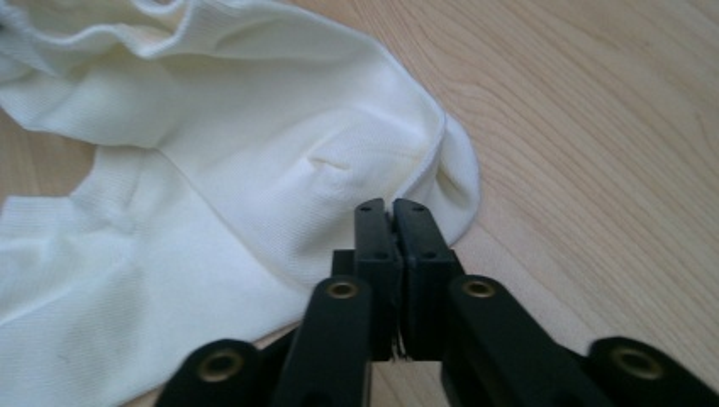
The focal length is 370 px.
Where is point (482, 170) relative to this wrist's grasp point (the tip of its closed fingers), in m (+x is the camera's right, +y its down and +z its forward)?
(0.039, -0.019, 0.029)

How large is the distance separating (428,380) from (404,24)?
15.3cm

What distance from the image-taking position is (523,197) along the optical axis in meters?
0.14

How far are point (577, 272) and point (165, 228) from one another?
0.13 meters

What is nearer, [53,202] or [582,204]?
[53,202]

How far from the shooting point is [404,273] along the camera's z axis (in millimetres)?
77

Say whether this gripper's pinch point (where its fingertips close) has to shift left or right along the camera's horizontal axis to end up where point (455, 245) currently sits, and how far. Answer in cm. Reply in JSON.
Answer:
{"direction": "right", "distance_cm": 2.2}

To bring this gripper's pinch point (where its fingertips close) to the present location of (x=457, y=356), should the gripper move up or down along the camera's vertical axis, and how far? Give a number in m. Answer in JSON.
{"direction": "down", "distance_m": 0.022}

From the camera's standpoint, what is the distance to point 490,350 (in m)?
0.05

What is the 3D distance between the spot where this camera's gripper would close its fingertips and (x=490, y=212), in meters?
0.04

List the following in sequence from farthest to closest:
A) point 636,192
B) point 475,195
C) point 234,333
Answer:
point 636,192 → point 475,195 → point 234,333

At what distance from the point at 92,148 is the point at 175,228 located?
0.05 metres

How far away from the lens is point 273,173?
0.357 ft

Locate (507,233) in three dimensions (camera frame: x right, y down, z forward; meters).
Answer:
(0.053, 0.011, 0.131)

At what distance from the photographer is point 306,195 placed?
3.90 inches

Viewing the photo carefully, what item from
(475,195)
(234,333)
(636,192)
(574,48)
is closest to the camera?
(234,333)

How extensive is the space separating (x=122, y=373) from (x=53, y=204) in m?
0.05

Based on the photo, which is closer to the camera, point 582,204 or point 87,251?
point 87,251

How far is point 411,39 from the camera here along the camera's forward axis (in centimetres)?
17.1

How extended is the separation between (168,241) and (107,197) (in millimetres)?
24

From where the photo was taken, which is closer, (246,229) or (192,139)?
(246,229)

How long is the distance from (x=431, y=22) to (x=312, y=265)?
139 mm

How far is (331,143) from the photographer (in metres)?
0.11

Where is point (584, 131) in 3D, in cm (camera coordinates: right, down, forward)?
(9.3, -2.9, 15.0)

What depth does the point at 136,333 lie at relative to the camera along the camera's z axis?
9.1 cm

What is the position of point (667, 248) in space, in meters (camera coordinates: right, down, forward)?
(0.109, 0.016, 0.129)

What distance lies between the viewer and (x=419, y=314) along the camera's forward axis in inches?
2.89
